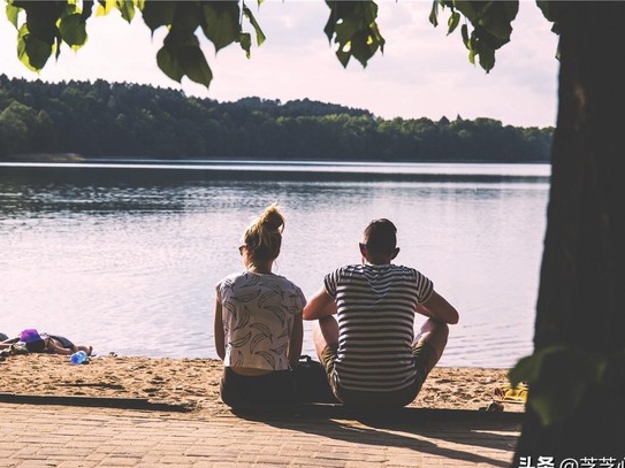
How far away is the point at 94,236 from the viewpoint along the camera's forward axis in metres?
29.6

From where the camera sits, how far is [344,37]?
3130mm

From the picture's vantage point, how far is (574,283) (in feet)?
7.89

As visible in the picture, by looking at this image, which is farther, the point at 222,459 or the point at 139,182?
the point at 139,182

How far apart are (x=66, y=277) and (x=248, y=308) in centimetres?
1551

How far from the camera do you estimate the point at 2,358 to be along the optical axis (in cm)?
948

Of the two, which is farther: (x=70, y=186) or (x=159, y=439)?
(x=70, y=186)

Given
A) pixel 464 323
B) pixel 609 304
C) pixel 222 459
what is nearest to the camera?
pixel 609 304

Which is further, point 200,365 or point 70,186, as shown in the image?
point 70,186

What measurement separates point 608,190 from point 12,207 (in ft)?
134

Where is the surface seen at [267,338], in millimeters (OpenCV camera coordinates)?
(-236, 551, 5517)

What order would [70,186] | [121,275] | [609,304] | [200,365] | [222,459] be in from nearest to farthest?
[609,304] < [222,459] < [200,365] < [121,275] < [70,186]

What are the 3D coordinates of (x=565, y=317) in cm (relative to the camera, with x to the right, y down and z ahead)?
(58, 19, 243)

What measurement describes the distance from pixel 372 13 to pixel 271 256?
169cm

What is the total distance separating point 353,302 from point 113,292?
1368cm

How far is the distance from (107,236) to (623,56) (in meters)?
28.2

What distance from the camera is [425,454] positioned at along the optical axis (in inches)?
186

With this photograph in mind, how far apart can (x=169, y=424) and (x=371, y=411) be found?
1036mm

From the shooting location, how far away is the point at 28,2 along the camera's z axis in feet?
9.68

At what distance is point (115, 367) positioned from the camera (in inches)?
362

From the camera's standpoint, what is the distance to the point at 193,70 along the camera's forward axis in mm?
2762

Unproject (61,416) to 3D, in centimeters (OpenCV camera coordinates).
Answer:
(-132, 97, 552)

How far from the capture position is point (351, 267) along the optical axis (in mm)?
5311
